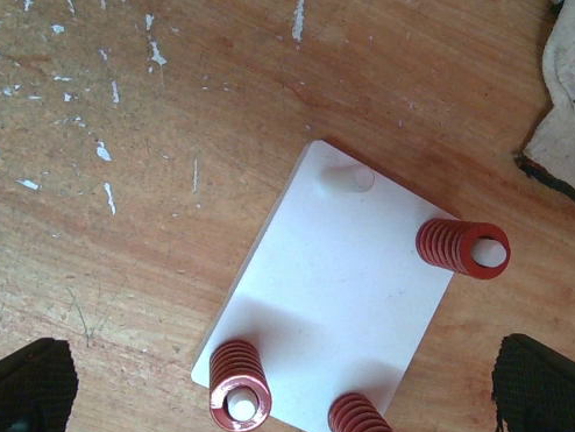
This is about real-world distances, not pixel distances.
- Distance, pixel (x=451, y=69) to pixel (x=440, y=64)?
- 0.008 meters
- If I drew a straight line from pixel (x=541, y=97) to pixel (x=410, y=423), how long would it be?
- 0.240 meters
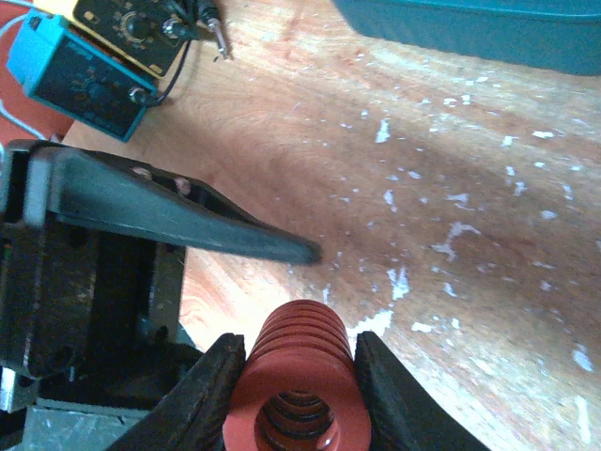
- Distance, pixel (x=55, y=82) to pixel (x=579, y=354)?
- 0.494 meters
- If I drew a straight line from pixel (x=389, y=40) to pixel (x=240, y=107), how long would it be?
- 0.152 meters
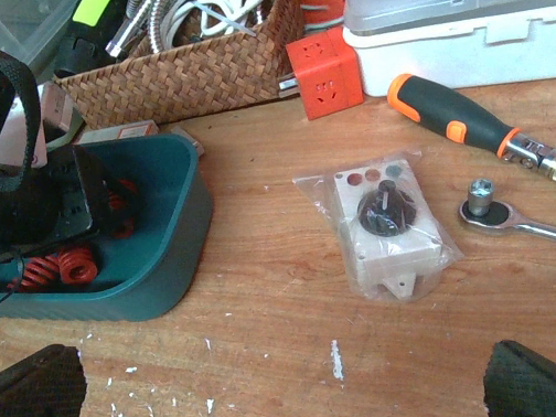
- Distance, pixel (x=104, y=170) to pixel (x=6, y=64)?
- 0.137 meters
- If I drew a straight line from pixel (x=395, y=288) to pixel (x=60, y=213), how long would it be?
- 0.243 meters
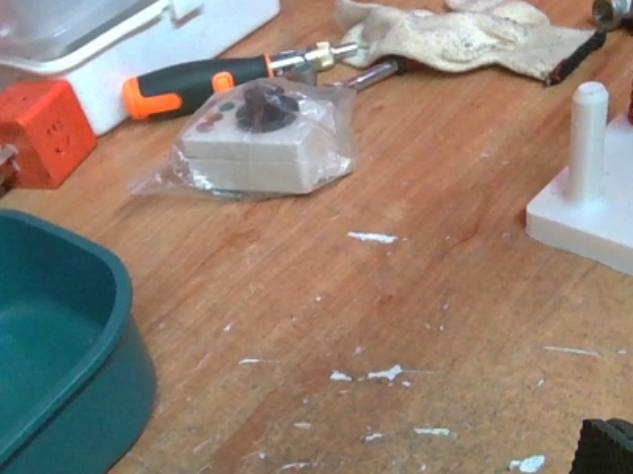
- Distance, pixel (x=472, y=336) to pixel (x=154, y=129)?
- 0.313 meters
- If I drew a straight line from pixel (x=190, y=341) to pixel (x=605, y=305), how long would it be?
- 0.189 meters
